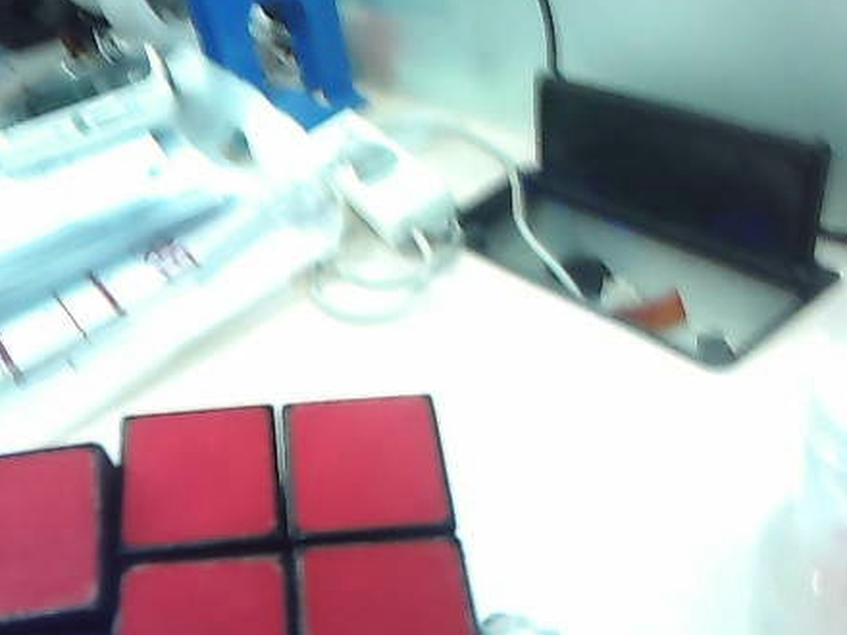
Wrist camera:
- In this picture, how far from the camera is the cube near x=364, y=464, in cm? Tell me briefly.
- Measured from the camera, the cube near x=364, y=464 is 9.8 cm away.
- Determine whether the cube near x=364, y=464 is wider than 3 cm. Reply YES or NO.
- NO
